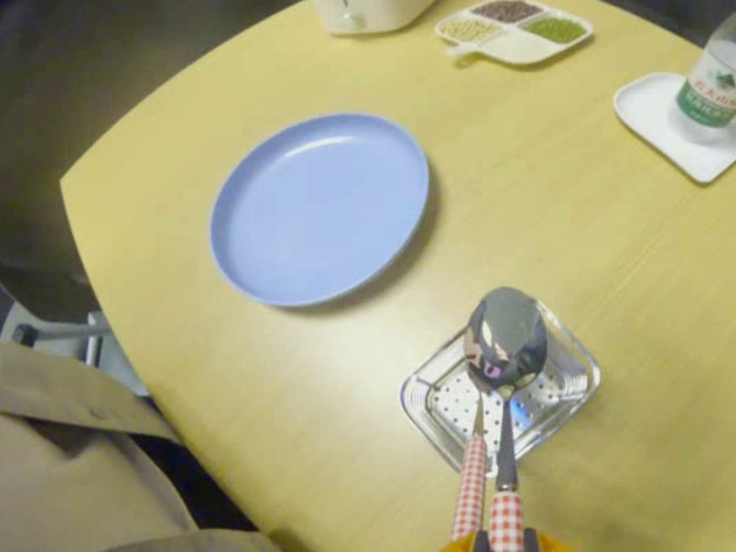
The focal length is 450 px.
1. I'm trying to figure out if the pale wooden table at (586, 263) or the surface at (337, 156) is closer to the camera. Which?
The pale wooden table at (586, 263).
